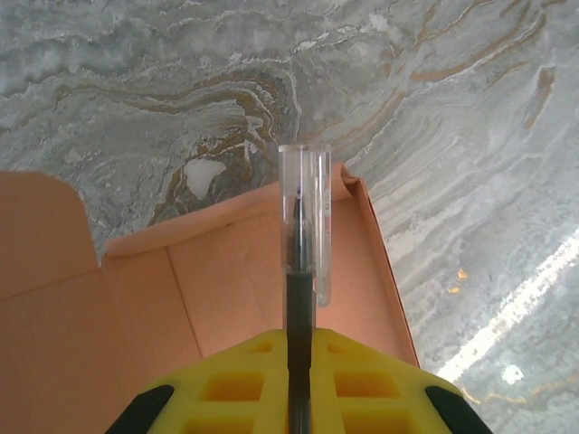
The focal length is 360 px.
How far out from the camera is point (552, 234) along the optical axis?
0.471 feet

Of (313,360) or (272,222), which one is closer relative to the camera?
(313,360)

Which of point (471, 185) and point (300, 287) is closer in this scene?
point (300, 287)

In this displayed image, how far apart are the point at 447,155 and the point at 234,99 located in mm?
99

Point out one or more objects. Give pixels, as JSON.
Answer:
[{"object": "clear cap", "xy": [303, 226]}]

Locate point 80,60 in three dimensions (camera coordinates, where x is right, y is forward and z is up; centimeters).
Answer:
(-11.1, 18.2, 8.2)

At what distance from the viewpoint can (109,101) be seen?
0.594 ft

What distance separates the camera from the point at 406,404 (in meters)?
0.058

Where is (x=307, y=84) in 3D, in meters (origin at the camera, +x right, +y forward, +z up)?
(0.006, 0.159, 0.060)

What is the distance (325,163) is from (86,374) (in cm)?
10.9

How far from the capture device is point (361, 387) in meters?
0.071

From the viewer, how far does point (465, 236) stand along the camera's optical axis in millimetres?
151

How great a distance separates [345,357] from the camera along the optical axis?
0.074 m

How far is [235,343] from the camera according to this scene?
177 mm

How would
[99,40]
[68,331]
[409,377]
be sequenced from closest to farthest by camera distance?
[409,377] → [68,331] → [99,40]

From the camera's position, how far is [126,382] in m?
0.135

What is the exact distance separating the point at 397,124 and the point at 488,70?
1.62 inches

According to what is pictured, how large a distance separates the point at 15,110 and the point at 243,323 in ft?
0.562
